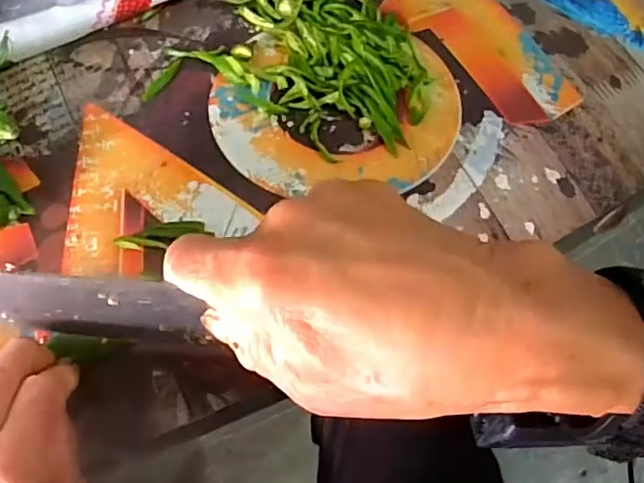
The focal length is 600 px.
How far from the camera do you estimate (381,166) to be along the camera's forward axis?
334 millimetres

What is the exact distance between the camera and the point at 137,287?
0.214m

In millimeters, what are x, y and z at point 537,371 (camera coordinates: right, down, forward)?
(63, 34, 161)

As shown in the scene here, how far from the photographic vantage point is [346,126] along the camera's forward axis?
347mm

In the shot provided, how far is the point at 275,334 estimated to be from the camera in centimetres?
17.6

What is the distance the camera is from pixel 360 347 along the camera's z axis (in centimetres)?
16.9

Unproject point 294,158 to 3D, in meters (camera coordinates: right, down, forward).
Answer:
(-0.015, -0.046, 0.335)

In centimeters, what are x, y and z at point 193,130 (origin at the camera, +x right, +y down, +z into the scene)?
(-7.3, -6.5, 34.1)

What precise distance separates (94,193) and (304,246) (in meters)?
0.191

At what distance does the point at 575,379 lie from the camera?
16.1 centimetres

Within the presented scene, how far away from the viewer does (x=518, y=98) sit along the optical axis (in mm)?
364

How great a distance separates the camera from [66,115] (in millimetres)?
344

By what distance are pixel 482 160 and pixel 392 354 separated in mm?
207

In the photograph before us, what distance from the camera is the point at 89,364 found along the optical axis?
28.6 centimetres

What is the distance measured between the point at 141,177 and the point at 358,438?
31.1 centimetres

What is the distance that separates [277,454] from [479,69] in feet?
2.662
